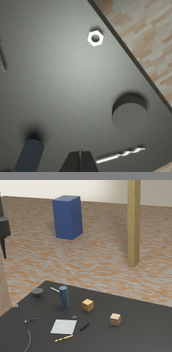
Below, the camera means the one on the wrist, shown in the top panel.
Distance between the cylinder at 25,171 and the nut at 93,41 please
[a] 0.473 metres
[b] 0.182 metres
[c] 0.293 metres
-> b
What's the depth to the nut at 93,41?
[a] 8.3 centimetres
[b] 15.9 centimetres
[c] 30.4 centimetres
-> c
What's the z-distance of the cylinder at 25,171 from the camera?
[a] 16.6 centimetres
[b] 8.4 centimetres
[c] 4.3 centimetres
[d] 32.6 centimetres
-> d
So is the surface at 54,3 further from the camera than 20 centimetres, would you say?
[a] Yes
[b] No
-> a
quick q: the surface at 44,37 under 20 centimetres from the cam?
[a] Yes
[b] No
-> b
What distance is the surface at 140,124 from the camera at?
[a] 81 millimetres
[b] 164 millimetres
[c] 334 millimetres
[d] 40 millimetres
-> c
